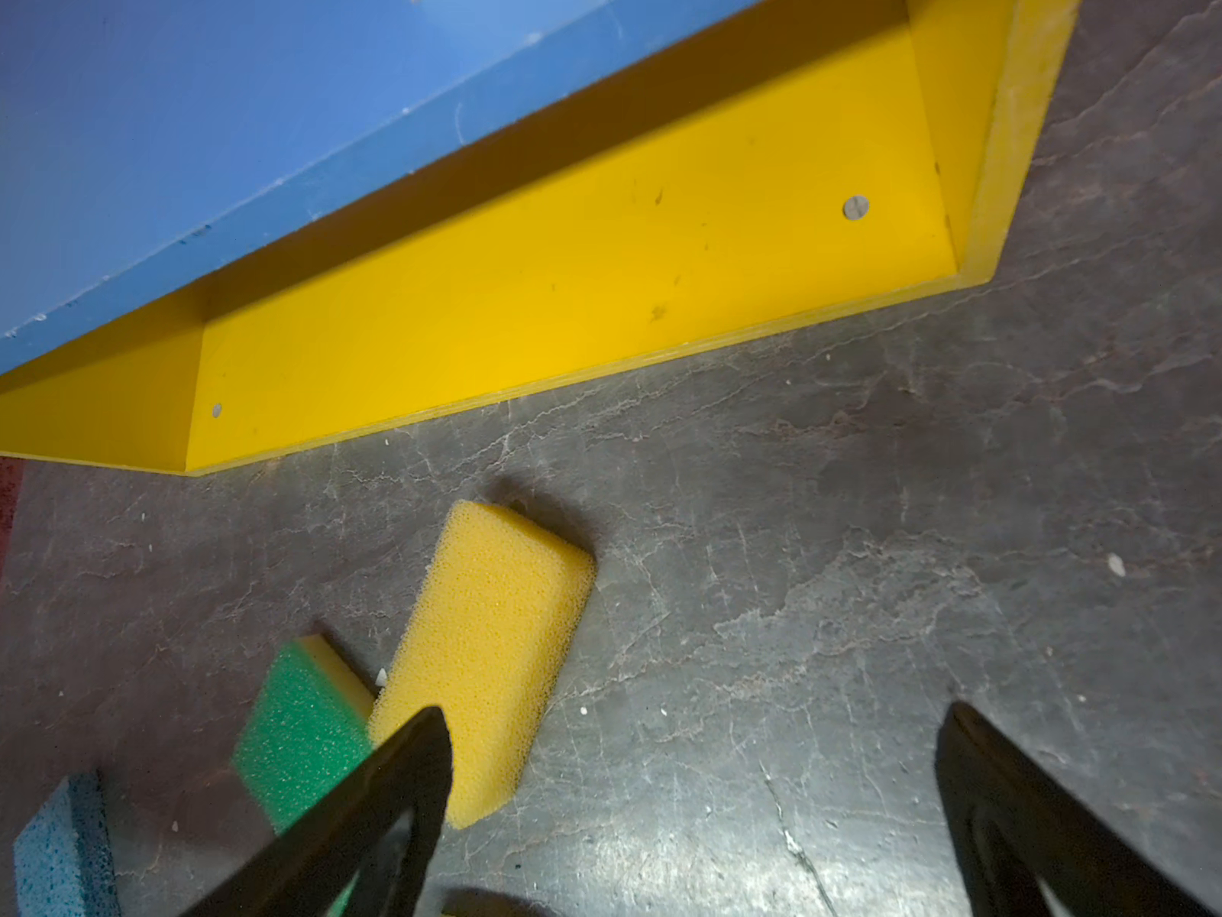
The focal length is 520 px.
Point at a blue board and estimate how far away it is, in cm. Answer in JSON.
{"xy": [172, 128], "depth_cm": 14.6}
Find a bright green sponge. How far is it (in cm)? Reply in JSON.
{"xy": [305, 740], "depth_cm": 25.8}
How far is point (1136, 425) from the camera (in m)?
0.166
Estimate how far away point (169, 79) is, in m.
0.153
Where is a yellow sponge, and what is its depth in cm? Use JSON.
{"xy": [509, 581], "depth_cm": 21.9}
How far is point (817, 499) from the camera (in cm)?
20.1
